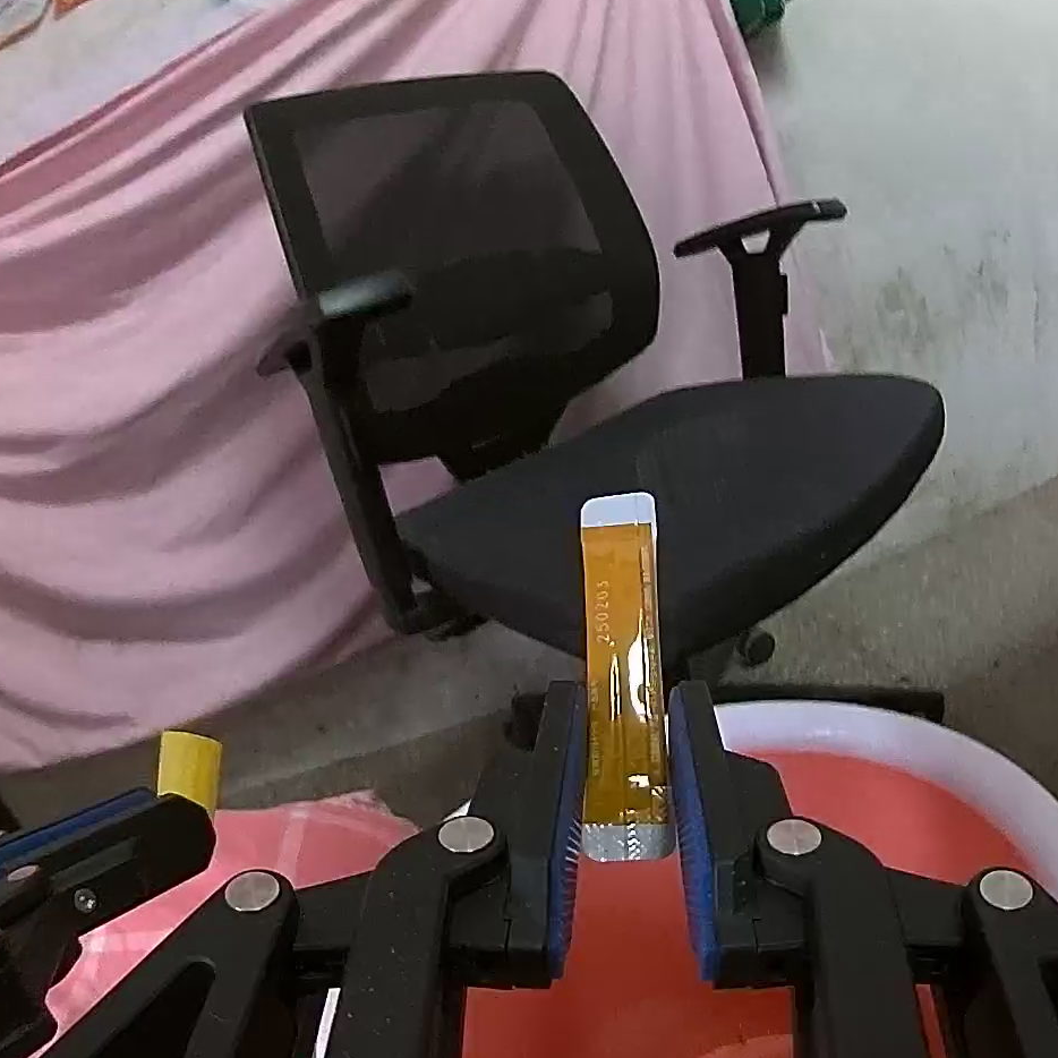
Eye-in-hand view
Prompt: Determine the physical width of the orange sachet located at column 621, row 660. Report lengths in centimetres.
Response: about 1.4 centimetres

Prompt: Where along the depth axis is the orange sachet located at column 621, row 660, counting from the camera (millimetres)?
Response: about 126 millimetres

